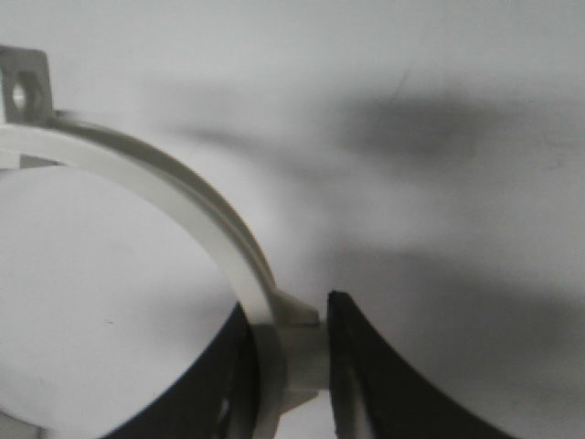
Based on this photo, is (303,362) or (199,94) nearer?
(303,362)

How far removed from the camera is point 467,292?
16.6cm

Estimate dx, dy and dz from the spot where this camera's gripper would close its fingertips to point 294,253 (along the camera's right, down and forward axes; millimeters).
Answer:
(-1, -15, 52)

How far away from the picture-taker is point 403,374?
7.8 cm

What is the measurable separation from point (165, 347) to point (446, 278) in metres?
0.107

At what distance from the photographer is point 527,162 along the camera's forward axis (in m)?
0.159

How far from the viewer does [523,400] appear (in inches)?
6.69

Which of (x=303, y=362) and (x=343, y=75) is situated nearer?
(x=303, y=362)

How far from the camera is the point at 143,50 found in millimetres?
163

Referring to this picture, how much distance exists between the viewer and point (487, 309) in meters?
0.167

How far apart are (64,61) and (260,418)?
152 mm

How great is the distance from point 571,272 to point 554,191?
0.030 metres

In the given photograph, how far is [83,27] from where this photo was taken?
0.164 m

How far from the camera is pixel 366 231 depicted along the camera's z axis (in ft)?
0.544

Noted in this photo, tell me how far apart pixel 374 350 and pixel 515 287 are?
0.103m

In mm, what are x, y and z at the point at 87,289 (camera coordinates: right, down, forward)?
(-75, 30, 169)

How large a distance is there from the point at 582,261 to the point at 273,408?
0.134 m

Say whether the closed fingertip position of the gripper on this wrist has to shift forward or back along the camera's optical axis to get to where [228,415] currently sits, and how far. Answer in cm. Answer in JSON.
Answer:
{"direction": "back", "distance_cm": 4.7}

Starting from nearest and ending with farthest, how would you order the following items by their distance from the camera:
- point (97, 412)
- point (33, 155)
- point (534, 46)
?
point (33, 155) → point (534, 46) → point (97, 412)

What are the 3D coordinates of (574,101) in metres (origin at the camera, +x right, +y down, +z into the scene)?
(0.098, -0.037, 0.155)

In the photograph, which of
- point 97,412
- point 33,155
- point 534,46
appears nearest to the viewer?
point 33,155

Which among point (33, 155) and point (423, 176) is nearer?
point (33, 155)

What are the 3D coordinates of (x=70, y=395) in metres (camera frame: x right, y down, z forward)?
(-0.084, 0.072, 0.175)

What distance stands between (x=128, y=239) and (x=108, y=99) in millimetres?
52

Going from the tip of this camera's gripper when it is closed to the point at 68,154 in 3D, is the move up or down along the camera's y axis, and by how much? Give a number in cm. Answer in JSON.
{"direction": "up", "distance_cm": 4.3}

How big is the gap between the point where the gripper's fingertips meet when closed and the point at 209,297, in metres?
0.060

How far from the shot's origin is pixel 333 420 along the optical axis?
6.7cm
